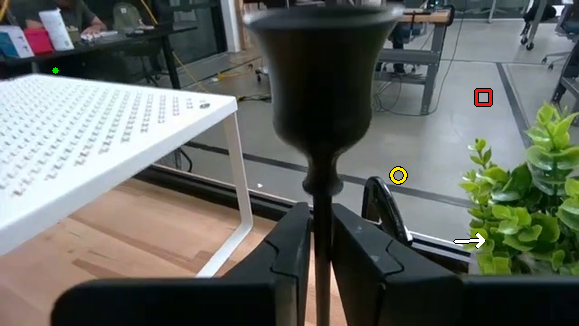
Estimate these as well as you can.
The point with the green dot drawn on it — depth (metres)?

2.16

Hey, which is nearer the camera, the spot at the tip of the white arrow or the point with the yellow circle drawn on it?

spot at the tip of the white arrow

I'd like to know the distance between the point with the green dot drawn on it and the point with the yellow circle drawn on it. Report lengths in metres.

2.60

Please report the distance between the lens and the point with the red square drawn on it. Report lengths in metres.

3.06

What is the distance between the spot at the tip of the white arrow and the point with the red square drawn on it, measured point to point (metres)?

3.52

